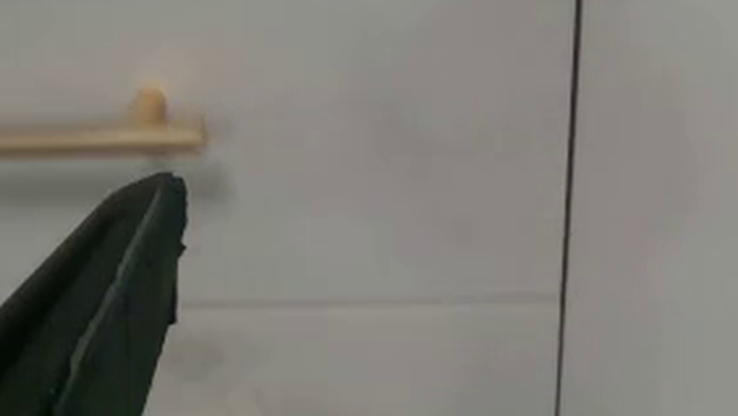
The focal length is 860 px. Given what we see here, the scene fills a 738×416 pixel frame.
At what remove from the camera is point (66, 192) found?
0.350 metres

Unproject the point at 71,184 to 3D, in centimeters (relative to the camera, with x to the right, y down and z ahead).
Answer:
(-11.5, -0.9, 34.7)

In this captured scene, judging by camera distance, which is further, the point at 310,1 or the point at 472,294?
the point at 472,294

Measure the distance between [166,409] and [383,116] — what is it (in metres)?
0.218

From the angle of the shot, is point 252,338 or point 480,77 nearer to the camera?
point 480,77

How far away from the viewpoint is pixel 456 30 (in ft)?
0.957

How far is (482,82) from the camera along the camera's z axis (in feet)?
1.004

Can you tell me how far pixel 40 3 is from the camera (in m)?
0.294

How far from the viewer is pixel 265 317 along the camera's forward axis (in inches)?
15.63

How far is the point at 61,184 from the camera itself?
347 millimetres

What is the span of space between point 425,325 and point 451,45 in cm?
14.9

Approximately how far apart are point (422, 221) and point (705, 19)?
0.135m

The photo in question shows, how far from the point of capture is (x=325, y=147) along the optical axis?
329 mm

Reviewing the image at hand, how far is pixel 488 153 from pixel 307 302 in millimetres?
114

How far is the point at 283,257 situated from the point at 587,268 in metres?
0.131

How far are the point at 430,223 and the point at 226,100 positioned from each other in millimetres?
96

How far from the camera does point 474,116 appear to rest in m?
0.316

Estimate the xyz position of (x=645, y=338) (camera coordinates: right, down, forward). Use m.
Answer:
(0.133, 0.063, 0.398)

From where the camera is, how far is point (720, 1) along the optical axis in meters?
0.278

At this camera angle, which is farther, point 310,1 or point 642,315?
point 642,315

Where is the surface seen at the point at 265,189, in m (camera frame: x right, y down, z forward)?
(-0.040, -0.007, 0.345)
